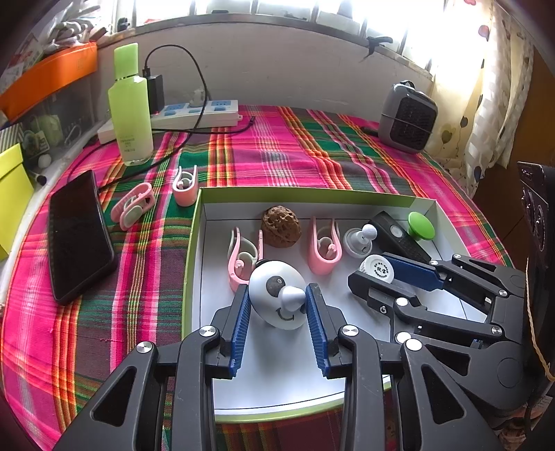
The pink clip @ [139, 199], compared to the white panda toy, appears on the left side in the image.
Looking at the image, the pink clip is positioned relative to the tall green bottle in this vertical direction: down.
Moving the white panda toy over to the tall green bottle requires a horizontal shift in the frame to the left.
